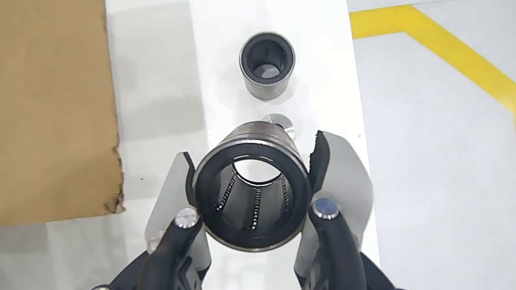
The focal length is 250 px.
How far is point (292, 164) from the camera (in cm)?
9.6
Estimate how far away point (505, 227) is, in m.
0.845
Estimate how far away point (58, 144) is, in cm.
15.0
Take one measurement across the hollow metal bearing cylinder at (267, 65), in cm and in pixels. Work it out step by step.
Real size ≈ 5.0 cm
Endpoints: (242, 73), (294, 57)
Apparent size = √((294 − 242)² + (73 − 57)²) = 54 px
